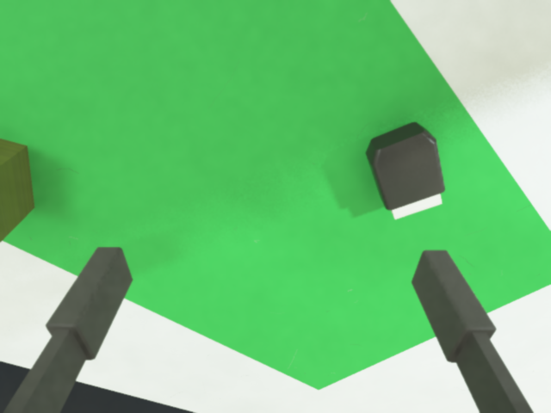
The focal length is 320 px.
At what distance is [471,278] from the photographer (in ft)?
0.706

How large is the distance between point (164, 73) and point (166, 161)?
0.042 m

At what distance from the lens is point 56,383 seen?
0.244ft

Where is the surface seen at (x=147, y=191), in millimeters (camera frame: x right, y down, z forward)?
(-68, -8, 171)

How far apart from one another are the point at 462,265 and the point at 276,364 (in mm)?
171

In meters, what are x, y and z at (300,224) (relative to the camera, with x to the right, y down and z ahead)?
(0.014, 0.011, 0.186)

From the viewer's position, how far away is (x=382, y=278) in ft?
0.703

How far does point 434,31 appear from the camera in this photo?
0.421 ft

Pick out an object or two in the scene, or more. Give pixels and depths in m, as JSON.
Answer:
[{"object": "plug", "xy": [406, 169], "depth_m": 0.146}]

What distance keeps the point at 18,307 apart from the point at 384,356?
0.932ft

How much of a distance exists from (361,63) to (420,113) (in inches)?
1.47

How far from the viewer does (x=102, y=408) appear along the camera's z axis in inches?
21.52

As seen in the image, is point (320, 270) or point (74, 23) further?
point (320, 270)

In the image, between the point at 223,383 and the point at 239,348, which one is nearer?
the point at 239,348

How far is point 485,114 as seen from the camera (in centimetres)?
14.9

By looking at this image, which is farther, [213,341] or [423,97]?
[213,341]

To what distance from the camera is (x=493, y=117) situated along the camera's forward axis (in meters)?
0.150

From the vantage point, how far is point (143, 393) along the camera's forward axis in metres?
0.311
